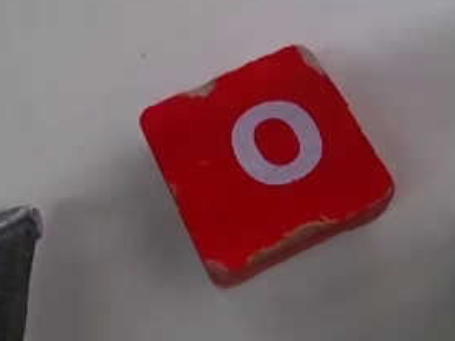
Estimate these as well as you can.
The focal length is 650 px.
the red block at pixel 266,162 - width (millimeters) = 31
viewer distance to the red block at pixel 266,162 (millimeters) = 100
